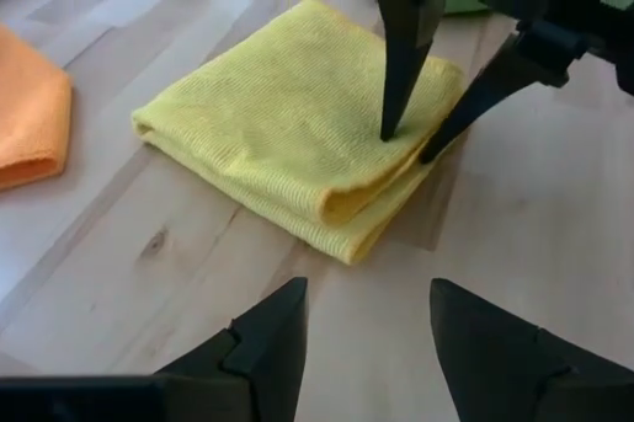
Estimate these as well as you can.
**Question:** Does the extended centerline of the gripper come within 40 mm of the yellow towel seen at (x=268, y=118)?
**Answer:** no

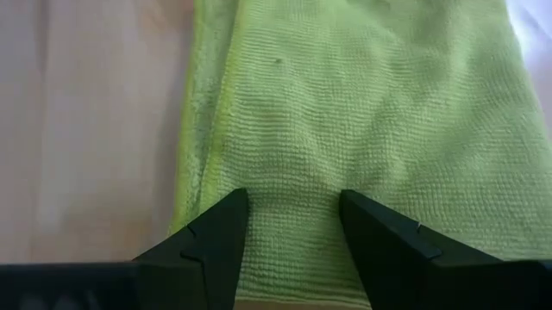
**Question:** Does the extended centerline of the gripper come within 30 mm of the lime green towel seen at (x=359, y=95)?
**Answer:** no

